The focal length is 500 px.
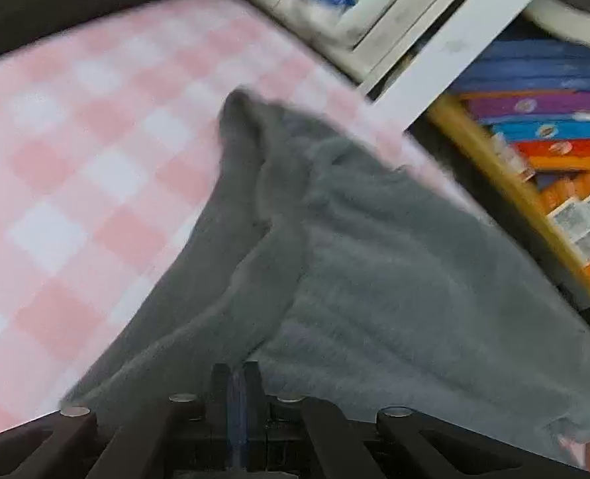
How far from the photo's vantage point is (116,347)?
0.17 m

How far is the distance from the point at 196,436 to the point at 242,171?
0.618 ft

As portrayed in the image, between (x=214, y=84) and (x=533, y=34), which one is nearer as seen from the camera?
(x=214, y=84)

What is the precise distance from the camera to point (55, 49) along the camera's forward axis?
0.24 m

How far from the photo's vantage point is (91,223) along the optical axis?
0.19 metres

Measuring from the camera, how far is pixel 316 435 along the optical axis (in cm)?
8.7

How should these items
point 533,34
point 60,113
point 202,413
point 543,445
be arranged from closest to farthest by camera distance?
point 202,413 < point 60,113 < point 543,445 < point 533,34

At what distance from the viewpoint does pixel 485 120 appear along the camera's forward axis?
1.695 ft

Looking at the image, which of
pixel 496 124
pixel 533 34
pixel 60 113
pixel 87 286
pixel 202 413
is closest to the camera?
pixel 202 413

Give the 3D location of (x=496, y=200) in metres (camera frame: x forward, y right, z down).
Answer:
(0.525, 0.226, -0.044)

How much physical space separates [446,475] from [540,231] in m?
0.50

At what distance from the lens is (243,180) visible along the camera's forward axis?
258 millimetres

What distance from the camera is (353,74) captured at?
0.52m

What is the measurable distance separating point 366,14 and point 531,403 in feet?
1.28

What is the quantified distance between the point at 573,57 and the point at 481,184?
0.610 feet

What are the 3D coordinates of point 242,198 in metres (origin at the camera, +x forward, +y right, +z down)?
(0.250, -0.027, -0.021)

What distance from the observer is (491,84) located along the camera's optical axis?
495mm

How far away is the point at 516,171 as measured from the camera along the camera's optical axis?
507 mm

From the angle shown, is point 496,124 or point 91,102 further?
point 496,124

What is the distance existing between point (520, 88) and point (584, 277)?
225mm

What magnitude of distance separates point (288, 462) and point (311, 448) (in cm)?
1.2

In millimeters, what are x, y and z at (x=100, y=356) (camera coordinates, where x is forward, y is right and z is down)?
(161, -68, 41)

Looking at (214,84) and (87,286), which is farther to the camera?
(214,84)
